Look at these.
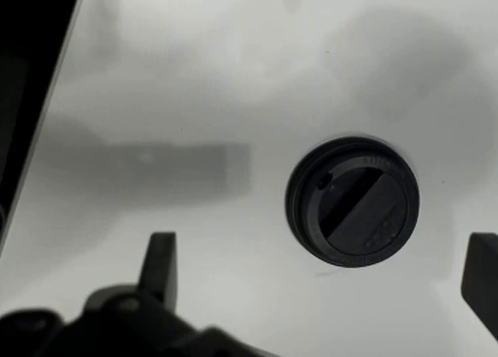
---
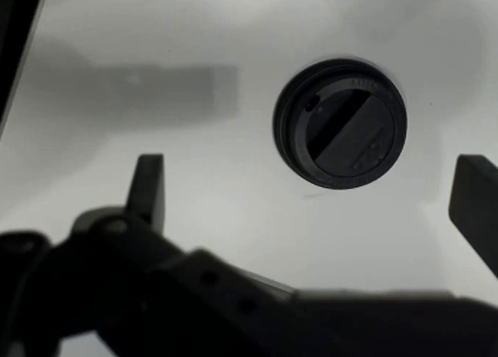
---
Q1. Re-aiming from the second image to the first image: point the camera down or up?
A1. up

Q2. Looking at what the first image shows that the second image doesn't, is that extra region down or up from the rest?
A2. up

